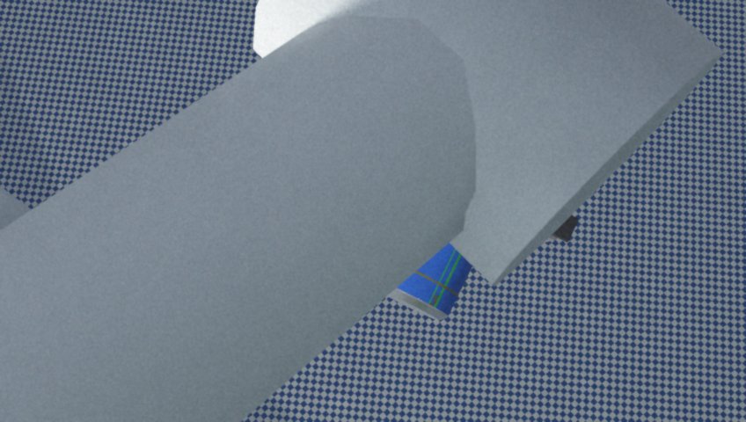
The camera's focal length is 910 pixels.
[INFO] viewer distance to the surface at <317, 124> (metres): 0.2
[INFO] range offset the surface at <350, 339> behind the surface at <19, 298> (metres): 1.4
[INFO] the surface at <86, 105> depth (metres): 1.7
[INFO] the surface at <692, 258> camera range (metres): 1.7
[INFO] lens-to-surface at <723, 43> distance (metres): 1.8
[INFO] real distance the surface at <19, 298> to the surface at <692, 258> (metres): 1.6
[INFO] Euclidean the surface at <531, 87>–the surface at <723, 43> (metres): 1.7
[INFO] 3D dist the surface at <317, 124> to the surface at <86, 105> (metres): 1.6
